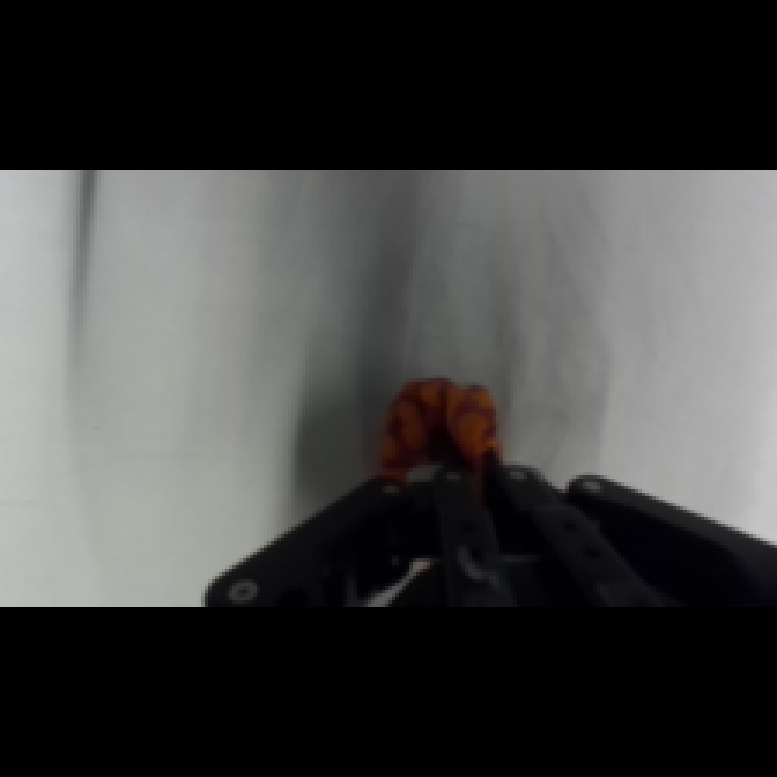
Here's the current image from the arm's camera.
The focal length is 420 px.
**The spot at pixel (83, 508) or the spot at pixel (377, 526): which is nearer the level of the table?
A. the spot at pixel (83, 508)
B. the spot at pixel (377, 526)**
A

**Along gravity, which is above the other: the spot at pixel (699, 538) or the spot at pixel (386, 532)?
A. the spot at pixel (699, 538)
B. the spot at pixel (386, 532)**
A

